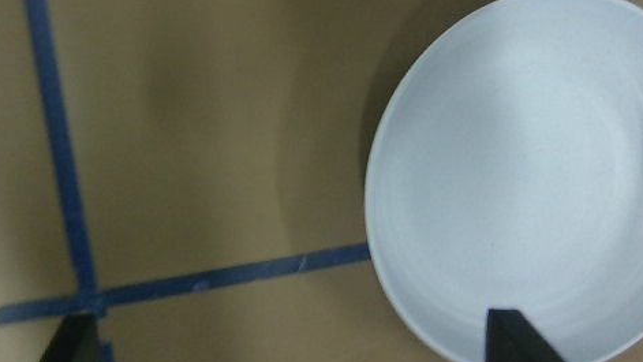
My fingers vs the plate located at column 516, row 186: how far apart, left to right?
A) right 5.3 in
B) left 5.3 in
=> A) right 5.3 in
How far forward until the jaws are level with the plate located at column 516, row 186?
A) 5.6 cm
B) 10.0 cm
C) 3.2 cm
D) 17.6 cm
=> D) 17.6 cm
